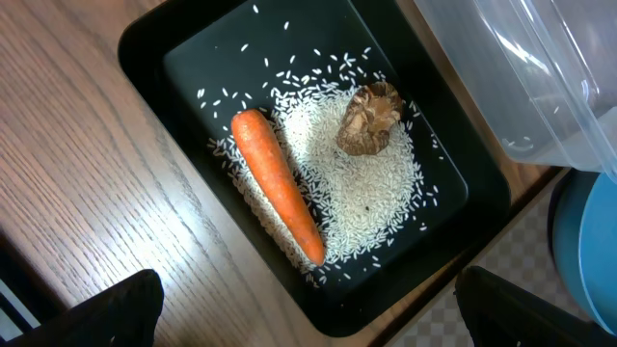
Prompt: How far forward must the end effector still travel before its fingertips come level with the black tray near (194, 48)?
Response: 193 mm

Prompt: Which way, and how far, should the hand shift sideways to be centered on the black tray near (194, 48)?
Response: 92 mm left

Prompt: Which way, up or down in the wrist camera picture, should the jaws move so they point straight at the black tray near (194, 48)?
Response: up

